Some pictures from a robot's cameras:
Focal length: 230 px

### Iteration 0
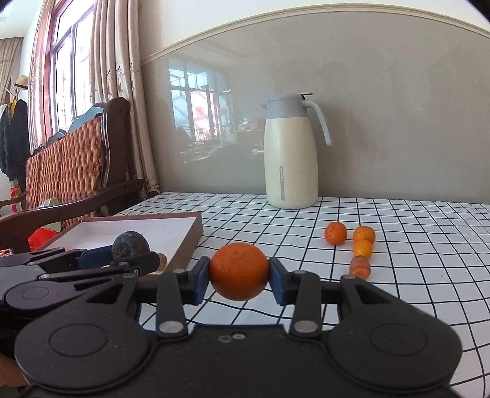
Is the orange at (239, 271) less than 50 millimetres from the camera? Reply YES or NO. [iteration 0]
NO

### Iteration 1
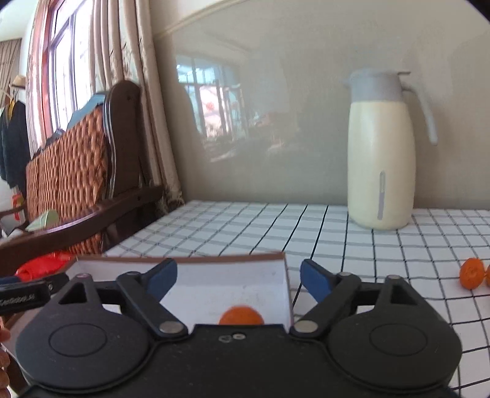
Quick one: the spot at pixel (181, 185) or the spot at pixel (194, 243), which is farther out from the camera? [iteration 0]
spot at pixel (181, 185)

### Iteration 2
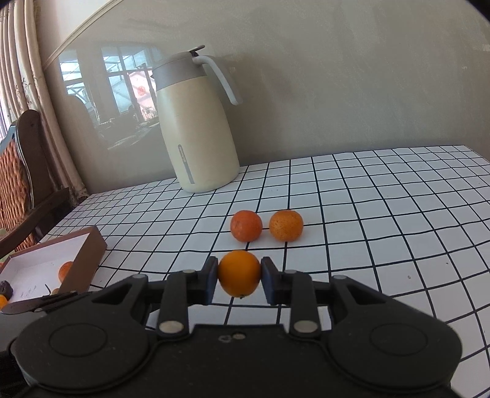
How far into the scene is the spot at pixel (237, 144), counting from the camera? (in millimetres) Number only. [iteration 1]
564
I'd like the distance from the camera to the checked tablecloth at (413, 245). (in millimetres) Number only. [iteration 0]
302
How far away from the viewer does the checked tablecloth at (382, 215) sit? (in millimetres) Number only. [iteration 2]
250
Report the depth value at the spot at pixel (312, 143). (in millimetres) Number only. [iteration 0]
493
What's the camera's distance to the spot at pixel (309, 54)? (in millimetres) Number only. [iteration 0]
502
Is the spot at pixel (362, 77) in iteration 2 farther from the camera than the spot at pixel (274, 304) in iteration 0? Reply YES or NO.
YES
